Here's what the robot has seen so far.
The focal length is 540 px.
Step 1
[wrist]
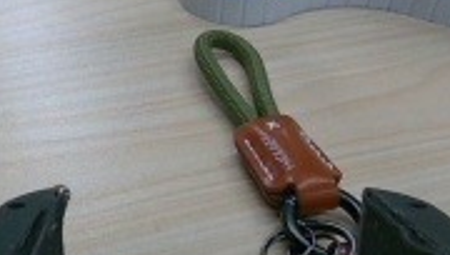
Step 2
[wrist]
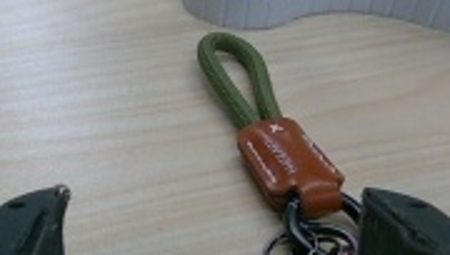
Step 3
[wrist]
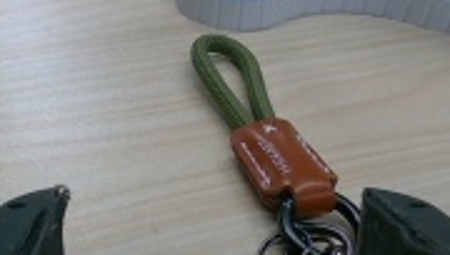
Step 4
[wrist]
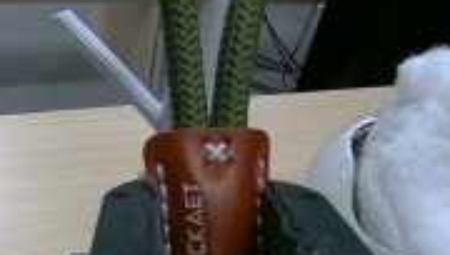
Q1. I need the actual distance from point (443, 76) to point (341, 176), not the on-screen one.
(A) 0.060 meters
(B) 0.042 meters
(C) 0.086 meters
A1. A

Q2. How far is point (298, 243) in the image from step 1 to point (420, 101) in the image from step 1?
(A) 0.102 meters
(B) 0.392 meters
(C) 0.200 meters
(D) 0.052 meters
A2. A

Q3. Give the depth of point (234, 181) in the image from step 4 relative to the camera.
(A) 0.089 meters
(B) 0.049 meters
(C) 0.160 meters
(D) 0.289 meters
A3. A

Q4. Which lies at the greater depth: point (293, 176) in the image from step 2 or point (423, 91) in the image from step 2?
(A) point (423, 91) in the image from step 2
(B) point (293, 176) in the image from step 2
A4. A

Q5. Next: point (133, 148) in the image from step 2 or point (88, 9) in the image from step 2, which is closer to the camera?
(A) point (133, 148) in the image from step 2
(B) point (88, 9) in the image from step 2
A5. A

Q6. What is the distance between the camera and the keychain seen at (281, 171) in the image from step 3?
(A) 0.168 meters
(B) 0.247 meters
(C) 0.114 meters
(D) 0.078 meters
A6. A

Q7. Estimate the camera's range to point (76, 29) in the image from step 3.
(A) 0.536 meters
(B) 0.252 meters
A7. B

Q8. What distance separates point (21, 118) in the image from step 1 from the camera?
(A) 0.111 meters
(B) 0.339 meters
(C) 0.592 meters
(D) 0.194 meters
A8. D

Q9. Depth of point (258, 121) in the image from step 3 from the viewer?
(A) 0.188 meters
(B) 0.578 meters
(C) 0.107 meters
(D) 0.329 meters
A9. A

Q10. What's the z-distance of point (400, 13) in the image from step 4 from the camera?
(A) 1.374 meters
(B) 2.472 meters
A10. A

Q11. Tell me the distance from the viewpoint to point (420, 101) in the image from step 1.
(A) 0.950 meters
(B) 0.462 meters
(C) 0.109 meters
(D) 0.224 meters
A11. D

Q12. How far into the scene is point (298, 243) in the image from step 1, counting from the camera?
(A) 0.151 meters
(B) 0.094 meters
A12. A

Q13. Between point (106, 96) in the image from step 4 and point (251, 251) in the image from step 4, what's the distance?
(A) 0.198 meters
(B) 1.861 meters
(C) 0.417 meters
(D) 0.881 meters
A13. B

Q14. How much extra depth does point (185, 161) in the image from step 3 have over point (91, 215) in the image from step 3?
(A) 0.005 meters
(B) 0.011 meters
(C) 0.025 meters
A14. C

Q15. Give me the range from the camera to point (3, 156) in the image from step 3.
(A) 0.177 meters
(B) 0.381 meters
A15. A

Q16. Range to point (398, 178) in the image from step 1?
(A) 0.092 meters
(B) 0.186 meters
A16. B

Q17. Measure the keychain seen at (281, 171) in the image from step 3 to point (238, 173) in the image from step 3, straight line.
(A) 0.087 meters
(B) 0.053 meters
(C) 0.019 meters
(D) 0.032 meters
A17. C

